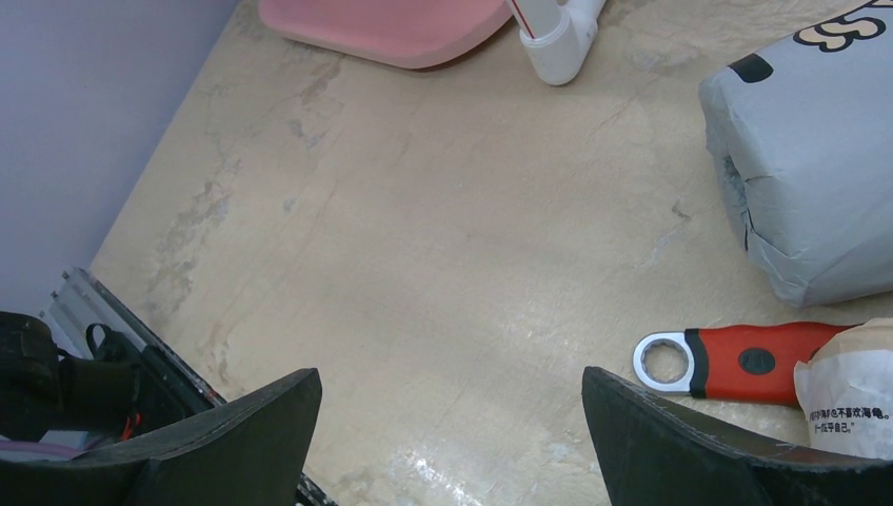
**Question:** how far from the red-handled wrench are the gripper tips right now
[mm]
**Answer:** The straight-line distance between the gripper tips and the red-handled wrench is 153 mm.

